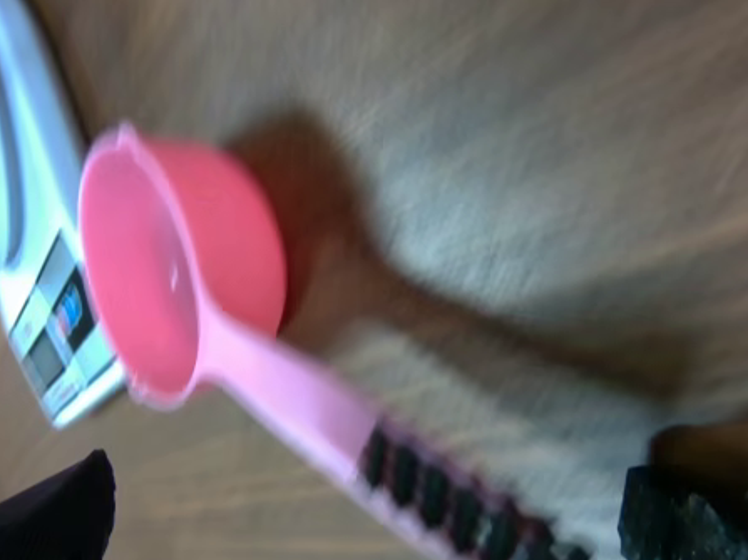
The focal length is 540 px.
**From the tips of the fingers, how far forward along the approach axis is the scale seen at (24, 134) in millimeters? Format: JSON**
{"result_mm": 151}

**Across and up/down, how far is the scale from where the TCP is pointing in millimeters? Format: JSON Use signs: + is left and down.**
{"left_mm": 144, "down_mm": -38}

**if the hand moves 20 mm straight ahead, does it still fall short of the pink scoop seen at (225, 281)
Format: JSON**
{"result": true}

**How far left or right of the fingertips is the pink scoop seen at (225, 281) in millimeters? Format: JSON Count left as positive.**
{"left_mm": 37}

